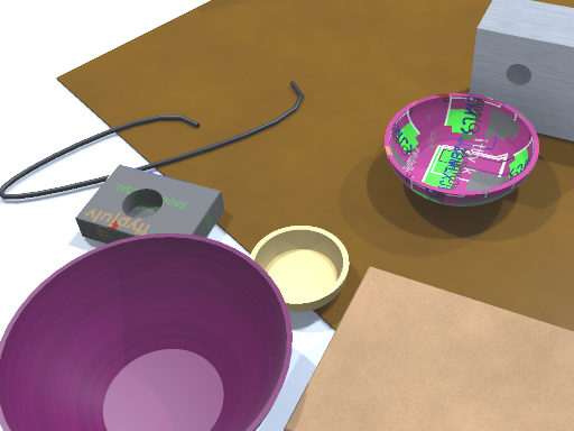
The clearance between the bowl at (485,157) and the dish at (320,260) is 2.1 inches.
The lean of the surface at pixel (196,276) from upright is 34°.
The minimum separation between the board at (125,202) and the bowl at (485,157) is 3.9 inches.
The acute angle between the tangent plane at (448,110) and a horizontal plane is 64°.
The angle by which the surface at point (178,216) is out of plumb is 90°.
